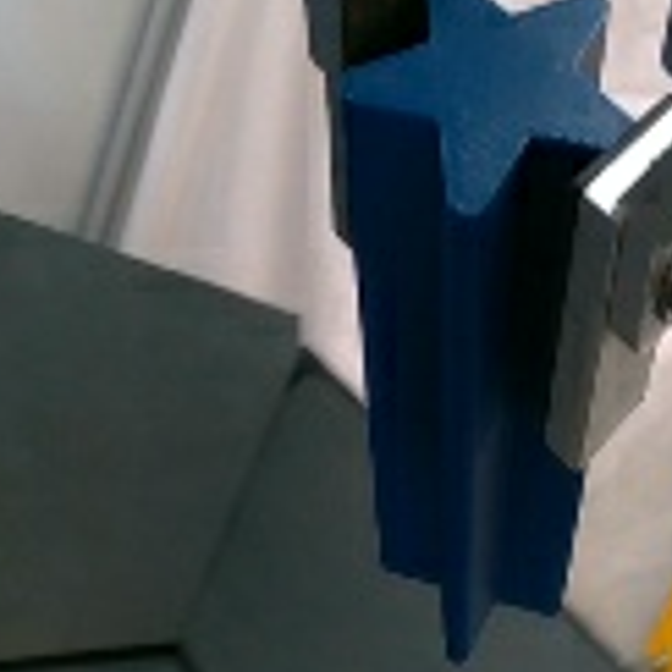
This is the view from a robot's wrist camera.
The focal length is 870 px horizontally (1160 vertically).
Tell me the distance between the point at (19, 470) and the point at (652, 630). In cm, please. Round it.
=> 42
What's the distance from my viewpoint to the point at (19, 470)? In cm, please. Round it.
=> 53
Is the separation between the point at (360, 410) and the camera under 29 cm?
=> no
